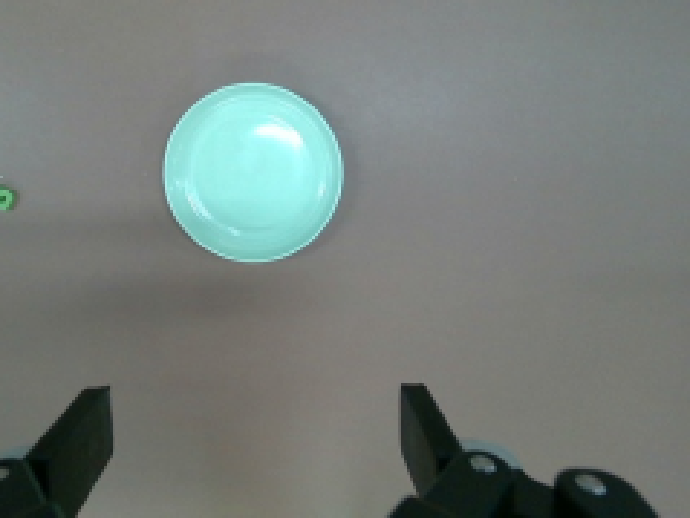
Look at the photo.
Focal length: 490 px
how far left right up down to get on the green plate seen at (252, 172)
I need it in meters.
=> Slide 0.026 m to the left and 0.062 m up.
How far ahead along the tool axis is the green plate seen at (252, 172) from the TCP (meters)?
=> 0.408 m ahead.
